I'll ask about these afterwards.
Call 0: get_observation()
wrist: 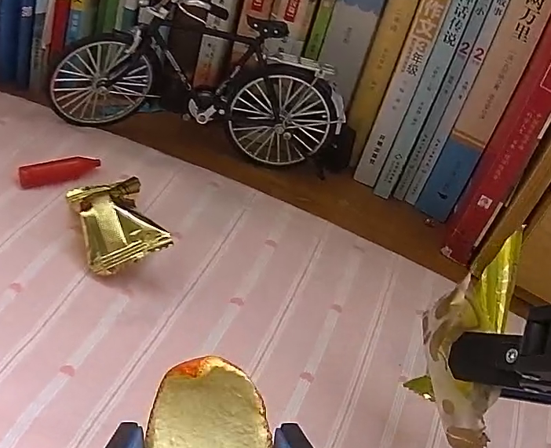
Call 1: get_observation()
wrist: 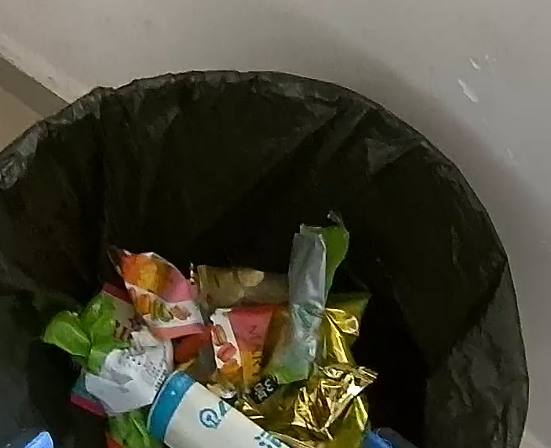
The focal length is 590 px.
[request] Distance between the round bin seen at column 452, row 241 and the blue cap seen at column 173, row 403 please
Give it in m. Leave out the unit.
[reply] 0.188
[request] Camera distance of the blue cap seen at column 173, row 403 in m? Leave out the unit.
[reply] 0.336
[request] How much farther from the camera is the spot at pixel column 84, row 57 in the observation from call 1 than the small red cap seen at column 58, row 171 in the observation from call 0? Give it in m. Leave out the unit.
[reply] 0.189
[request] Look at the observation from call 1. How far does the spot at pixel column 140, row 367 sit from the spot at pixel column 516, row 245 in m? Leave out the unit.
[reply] 0.243
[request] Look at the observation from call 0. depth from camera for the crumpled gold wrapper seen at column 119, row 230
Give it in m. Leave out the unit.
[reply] 0.263
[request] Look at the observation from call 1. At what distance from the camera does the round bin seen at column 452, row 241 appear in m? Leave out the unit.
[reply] 0.309
